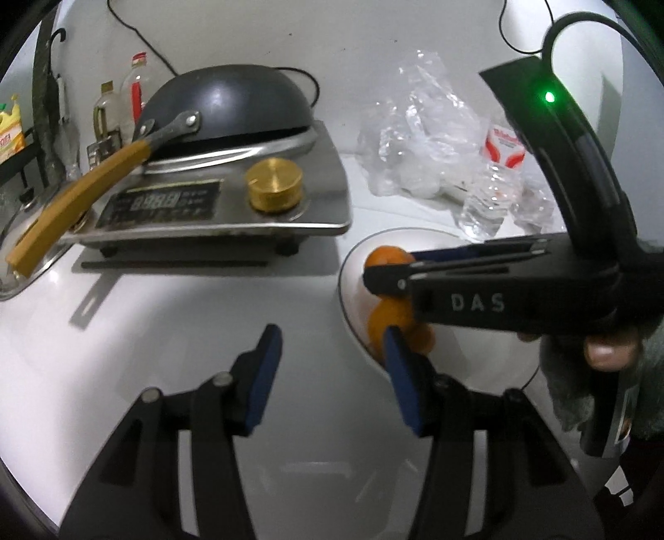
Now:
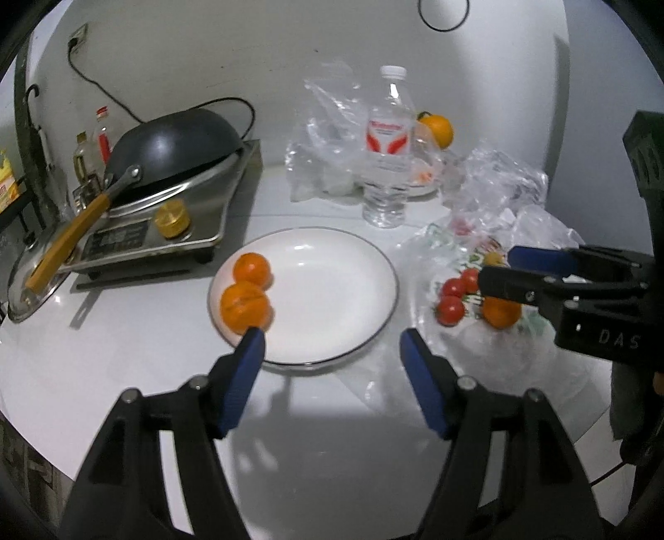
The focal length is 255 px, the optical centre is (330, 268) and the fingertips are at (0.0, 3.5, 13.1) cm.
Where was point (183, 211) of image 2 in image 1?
[300, 176]
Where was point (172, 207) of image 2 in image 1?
[280, 168]
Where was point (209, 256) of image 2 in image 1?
[296, 247]
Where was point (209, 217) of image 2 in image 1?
[327, 193]
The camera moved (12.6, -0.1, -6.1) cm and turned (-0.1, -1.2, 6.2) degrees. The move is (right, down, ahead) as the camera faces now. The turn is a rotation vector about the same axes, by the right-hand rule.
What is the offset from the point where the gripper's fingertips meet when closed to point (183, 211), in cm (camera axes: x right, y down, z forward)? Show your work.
Match in image 1: (300, 176)
Lens distortion: too large to triangulate
Estimated depth ≈ 22.4 cm
Right of the camera ≈ -14.9 cm
Down from the camera ≈ -5.8 cm
Offset = (right, down, depth) − fingertips = (-14.9, -5.8, 22.4) − (0.0, 3.5, 13.1) = (-14.9, -9.3, 9.3) cm
Would the fingertips close on that exact spot? no
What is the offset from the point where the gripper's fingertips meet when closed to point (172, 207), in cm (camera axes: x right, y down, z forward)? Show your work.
Match in image 1: (280, 168)
Lens distortion: too large to triangulate
Estimated depth ≈ 22.3 cm
Right of the camera ≈ -16.4 cm
Down from the camera ≈ -6.3 cm
Offset = (right, down, depth) − fingertips = (-16.4, -6.3, 22.3) − (0.0, 3.5, 13.1) = (-16.4, -9.8, 9.2) cm
Would the fingertips close on that exact spot? no
